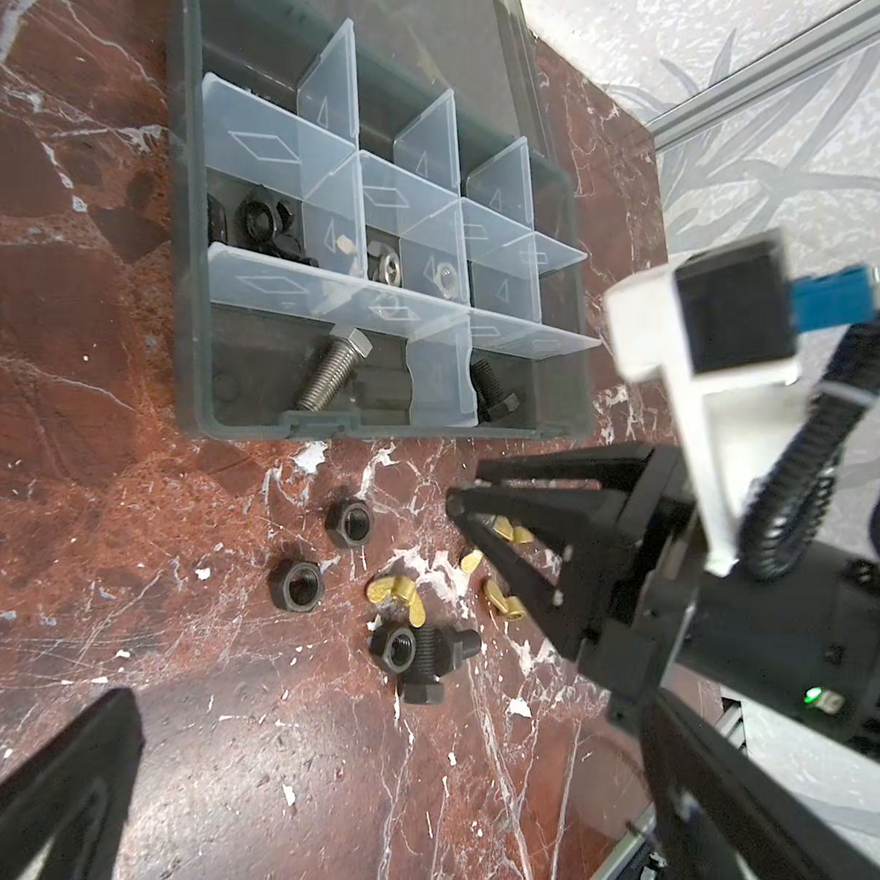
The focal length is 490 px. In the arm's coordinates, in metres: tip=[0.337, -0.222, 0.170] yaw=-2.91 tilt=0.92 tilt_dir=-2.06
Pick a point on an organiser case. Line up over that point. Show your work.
Organiser case: pixel (193, 305)
Where the gripper would land: (147, 619)
Gap right in the picture ≈ -0.004 m
Gap up in the picture ≈ 0.116 m
Picture right, in the arm's axes = (cos(yaw), sin(yaw)) = (cos(-2.91), sin(-2.91)) = (-0.973, -0.230)
Picture up, in the arm's axes = (-sin(yaw), cos(yaw)) = (0.230, -0.973)
Move = gap right × picture right + gap up × picture up = -0.004 × (-0.973, -0.230) + 0.116 × (0.230, -0.973) = (0.031, -0.112) m
New position = tip + move = (0.337, -0.222) + (0.031, -0.112) = (0.368, -0.334) m
Distance to move = √(0.031² + (-0.112)²) = 0.116 m
Lined up before moving (within 0.02 m)? 0.116 ≥ 0.02, so no
